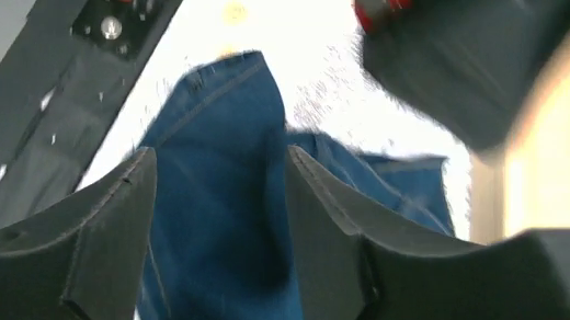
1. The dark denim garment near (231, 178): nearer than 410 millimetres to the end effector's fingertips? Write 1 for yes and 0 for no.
1
